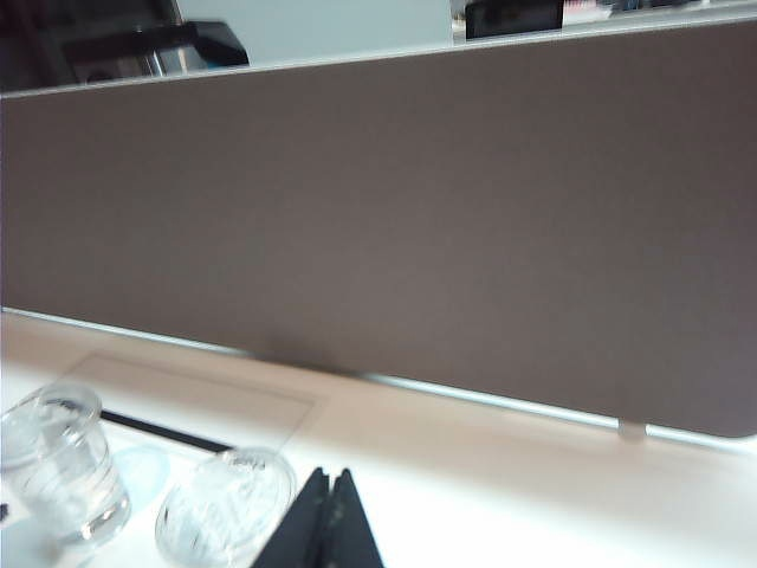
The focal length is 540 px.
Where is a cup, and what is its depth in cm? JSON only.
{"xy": [59, 470], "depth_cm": 43.7}
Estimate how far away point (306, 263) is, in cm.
55.2
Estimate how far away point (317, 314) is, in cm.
58.7
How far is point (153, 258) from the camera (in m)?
0.656
